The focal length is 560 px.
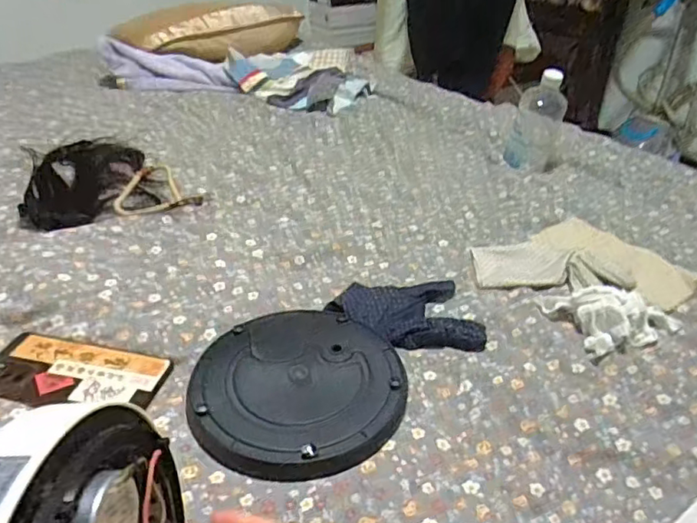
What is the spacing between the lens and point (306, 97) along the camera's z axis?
1205mm

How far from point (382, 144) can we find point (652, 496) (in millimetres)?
731

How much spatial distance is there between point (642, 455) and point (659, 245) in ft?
1.103

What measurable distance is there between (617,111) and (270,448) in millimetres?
2354

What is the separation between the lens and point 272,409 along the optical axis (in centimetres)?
48.3

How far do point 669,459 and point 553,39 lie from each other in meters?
2.001

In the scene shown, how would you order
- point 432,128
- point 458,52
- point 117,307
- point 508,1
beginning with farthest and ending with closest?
point 458,52
point 508,1
point 432,128
point 117,307

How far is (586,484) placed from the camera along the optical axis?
46.6cm

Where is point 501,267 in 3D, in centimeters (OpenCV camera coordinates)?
(18.8, 0.7, 69.1)

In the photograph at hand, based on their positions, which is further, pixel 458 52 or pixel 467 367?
pixel 458 52

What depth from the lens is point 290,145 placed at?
40.33 inches

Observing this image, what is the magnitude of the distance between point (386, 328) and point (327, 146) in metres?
0.526

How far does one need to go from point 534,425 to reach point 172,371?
339 mm

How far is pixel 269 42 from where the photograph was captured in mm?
1548

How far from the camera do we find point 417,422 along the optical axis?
0.493 meters

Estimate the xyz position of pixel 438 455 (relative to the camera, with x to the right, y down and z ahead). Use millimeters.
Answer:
(74, 160, 466)

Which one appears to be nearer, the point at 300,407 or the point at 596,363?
the point at 300,407

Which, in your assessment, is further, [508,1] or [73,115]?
[508,1]

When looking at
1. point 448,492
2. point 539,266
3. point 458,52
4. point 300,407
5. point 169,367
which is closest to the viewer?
point 448,492

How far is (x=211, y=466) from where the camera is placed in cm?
45.0

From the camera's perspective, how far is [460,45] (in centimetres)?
205.8

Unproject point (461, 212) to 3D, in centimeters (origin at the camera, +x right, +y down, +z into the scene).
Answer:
(16.8, -7.2, 82.9)

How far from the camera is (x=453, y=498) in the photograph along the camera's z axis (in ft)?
1.428
